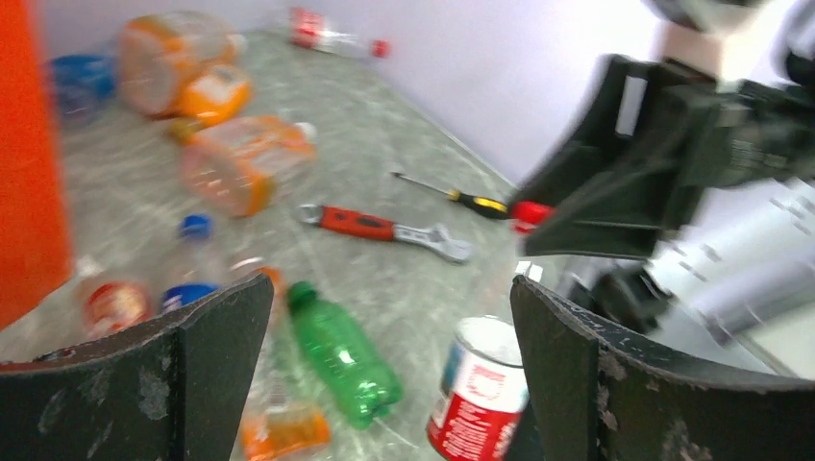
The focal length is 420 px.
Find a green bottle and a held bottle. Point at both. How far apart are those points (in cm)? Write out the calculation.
Green bottle: pixel (344, 353), depth ≈ 38.3 cm
Held bottle: pixel (502, 280), depth ≈ 61.1 cm
Offset across the image ≈ 20.2 cm
Depth offset = 61.1 − 38.3 = 22.8 cm
Distance = √(offset across the image² + depth offset²) = √(20.2² + 22.8²) = 30.5 cm
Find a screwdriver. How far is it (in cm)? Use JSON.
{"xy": [461, 199], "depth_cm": 67.3}
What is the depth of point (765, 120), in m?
0.228
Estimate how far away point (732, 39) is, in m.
0.201
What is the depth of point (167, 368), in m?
0.085
